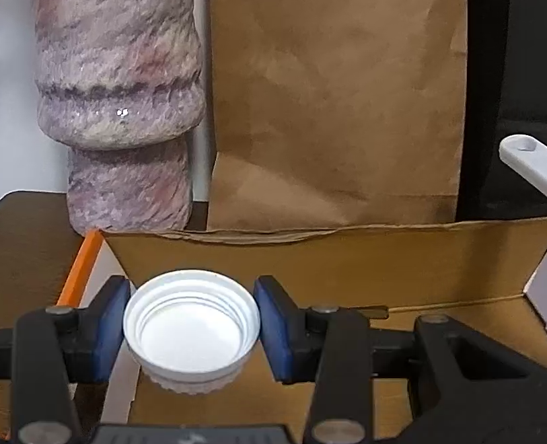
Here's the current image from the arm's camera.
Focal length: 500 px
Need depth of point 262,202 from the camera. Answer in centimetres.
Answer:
41.1cm
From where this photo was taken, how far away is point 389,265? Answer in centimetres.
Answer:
32.6cm
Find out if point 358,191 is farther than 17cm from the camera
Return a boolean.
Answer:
true
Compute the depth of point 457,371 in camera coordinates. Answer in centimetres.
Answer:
8.1cm
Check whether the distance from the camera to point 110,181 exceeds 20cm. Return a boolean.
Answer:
true
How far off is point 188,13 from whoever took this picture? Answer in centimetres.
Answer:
33.5cm
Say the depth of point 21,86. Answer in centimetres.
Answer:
44.5cm
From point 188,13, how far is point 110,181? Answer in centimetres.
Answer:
14.0cm
